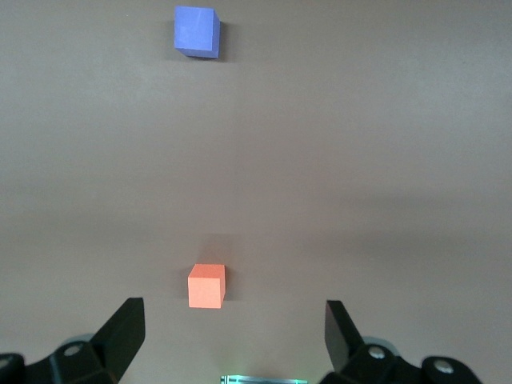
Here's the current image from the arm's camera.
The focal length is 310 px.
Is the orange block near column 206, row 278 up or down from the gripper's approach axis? down
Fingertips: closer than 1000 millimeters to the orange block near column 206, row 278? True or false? true
